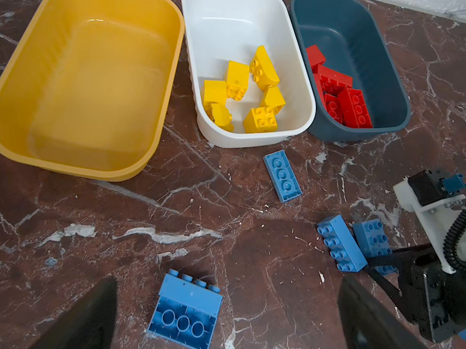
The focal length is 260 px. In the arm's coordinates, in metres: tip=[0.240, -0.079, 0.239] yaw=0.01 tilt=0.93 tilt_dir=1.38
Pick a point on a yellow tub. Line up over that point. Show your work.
Yellow tub: at (77, 103)
Going straight down, the gripper lands at: (174, 282)
Error right in the picture ≈ -0.134 m
Error up in the picture ≈ 0.193 m
Picture right, in the arm's axes = (cos(yaw), sin(yaw)) = (cos(0.01), sin(0.01)) = (1.000, 0.010)
Picture up, in the arm's axes = (-sin(yaw), cos(yaw)) = (-0.010, 1.000)
Move = error right · picture right + error up · picture up = -0.134 · (1.000, 0.010) + 0.193 · (-0.010, 1.000) = (-0.136, 0.192) m
Target = tip + move = (0.240, -0.079) + (-0.136, 0.192) = (0.104, 0.113) m
Distance to move = √((-0.136)² + 0.192²) = 0.235 m
Lined up before moving (within 0.02 m)? 0.235 ≥ 0.02, so no
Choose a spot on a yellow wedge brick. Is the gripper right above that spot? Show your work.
Yellow wedge brick: at (261, 66)
Going straight down, the gripper lands at: (174, 282)
Error right in the picture ≈ 0.109 m
Error up in the picture ≈ 0.273 m
Picture right, in the arm's axes = (cos(yaw), sin(yaw)) = (cos(0.01), sin(0.01)) = (1.000, 0.010)
Picture up, in the arm's axes = (-sin(yaw), cos(yaw)) = (-0.010, 1.000)
Move = error right · picture right + error up · picture up = 0.109 · (1.000, 0.010) + 0.273 · (-0.010, 1.000) = (0.106, 0.274) m
Target = tip + move = (0.240, -0.079) + (0.106, 0.274) = (0.346, 0.195) m
Distance to move = √(0.106² + 0.274²) = 0.294 m
Lined up (within 0.02 m)? 0.294 ≥ 0.02, so no
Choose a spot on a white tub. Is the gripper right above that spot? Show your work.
White tub: at (235, 11)
Going straight down, the gripper lands at: (174, 282)
Error right in the picture ≈ 0.073 m
Error up in the picture ≈ 0.381 m
Picture right, in the arm's axes = (cos(yaw), sin(yaw)) = (cos(0.01), sin(0.01)) = (1.000, 0.010)
Picture up, in the arm's axes = (-sin(yaw), cos(yaw)) = (-0.010, 1.000)
Move = error right · picture right + error up · picture up = 0.073 · (1.000, 0.010) + 0.381 · (-0.010, 1.000) = (0.069, 0.382) m
Target = tip + move = (0.240, -0.079) + (0.069, 0.382) = (0.309, 0.303) m
Distance to move = √(0.069² + 0.382²) = 0.388 m
Lined up (within 0.02 m)? 0.388 ≥ 0.02, so no
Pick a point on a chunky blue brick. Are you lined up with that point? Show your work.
Chunky blue brick: at (277, 162)
Going straight down, the gripper lands at: (174, 282)
Error right in the picture ≈ 0.135 m
Error up in the picture ≈ 0.141 m
Picture right, in the arm's axes = (cos(yaw), sin(yaw)) = (cos(0.01), sin(0.01)) = (1.000, 0.010)
Picture up, in the arm's axes = (-sin(yaw), cos(yaw)) = (-0.010, 1.000)
Move = error right · picture right + error up · picture up = 0.135 · (1.000, 0.010) + 0.141 · (-0.010, 1.000) = (0.134, 0.142) m
Target = tip + move = (0.240, -0.079) + (0.134, 0.142) = (0.374, 0.063) m
Distance to move = √(0.134² + 0.142²) = 0.195 m
Lined up (within 0.02 m)? 0.195 ≥ 0.02, so no
